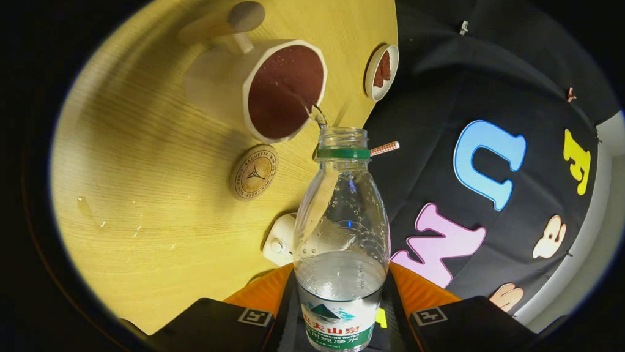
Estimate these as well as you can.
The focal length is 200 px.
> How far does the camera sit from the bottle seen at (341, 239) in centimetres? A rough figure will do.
10
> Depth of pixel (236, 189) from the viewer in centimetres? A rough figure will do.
26
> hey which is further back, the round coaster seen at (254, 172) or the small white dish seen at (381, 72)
small white dish
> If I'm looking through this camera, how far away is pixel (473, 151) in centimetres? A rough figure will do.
53
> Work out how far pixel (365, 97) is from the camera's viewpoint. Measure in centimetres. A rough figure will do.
53
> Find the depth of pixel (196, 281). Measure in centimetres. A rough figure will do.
25
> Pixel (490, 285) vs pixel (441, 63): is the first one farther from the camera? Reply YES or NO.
NO.
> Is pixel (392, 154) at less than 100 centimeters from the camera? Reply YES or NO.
YES.
